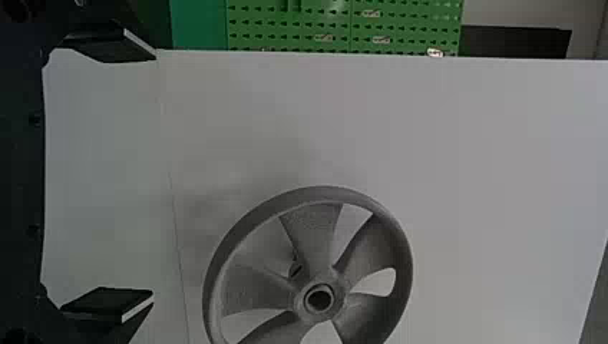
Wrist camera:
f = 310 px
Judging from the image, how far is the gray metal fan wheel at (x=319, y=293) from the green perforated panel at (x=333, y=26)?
1.099 m
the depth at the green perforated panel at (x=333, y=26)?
1.214 m
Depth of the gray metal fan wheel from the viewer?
0.404 m
